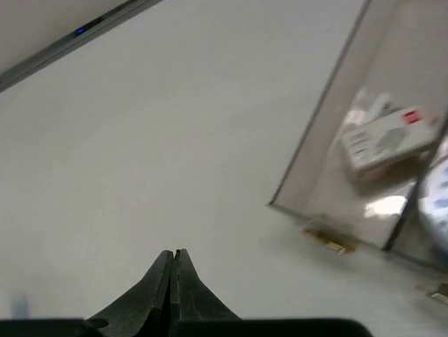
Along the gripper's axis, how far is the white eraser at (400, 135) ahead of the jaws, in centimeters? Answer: Approx. 10.1 centimeters.
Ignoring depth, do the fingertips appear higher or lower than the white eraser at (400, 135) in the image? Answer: In the image, the fingertips appear lower than the white eraser at (400, 135).
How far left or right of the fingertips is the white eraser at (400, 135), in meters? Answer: I'd say 0.144 meters right.
